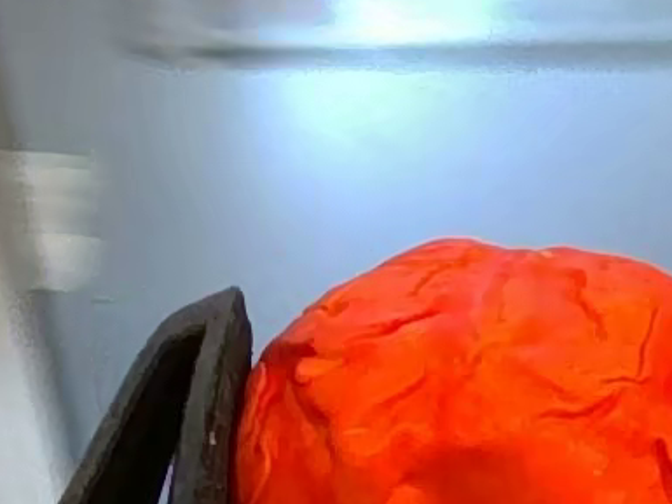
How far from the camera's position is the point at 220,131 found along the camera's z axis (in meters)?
0.61

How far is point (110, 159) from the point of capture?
617 millimetres

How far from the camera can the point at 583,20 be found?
584 mm

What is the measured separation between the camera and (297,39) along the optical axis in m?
0.58

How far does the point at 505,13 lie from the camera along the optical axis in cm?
57.8

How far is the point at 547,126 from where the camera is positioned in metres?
0.62

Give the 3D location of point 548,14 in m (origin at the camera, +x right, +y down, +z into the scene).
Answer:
(0.109, -0.120, 0.581)

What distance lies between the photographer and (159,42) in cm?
57.7

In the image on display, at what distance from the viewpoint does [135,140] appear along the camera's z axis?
612mm

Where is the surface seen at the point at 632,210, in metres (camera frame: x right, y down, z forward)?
(0.178, -0.025, 0.669)

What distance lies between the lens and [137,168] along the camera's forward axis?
62.4 centimetres
